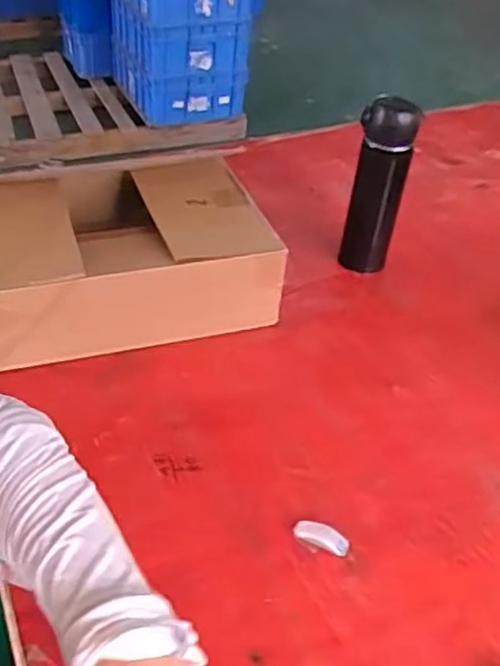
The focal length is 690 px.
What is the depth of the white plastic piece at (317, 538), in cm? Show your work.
Opposite edges: (295, 524), (349, 548)
Physical size ≈ 5.0 cm
Apparent size = √((349 − 295)² + (548 − 524)²) = 59 px
Distance = focal length × physical size ÷ apparent size = 690 × 5.0 ÷ 59 = 58.5 cm
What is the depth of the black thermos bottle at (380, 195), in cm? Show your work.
Opposite edges: (397, 95), (352, 271)
Physical size ≈ 22.4 cm
Apparent size = √((397 − 352)² + (271 − 95)²) = 182 px
Distance = focal length × physical size ÷ apparent size = 690 × 22.4 ÷ 182 = 84.9 cm
